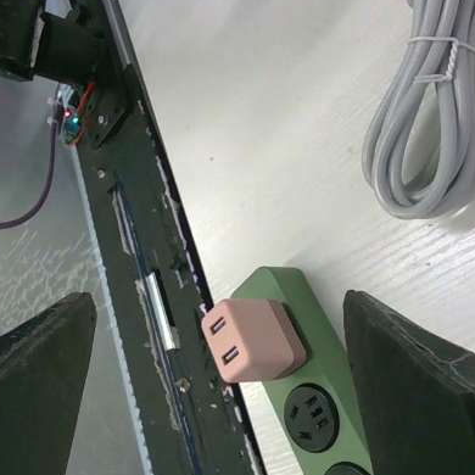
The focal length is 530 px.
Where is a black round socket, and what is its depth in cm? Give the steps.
Location: (312, 413)
Endpoints: (311, 384), (311, 452)
Size in the image = 452 - 384 = 68 px
Actual size: about 3.6 cm
Depth = focal length * actual size / size in the image = 530 * 3.6 / 68 = 28.1 cm
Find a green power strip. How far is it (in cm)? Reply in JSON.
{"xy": [279, 285], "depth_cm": 31.4}
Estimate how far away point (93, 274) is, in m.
0.527
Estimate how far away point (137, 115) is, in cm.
49.7
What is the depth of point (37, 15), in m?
0.477
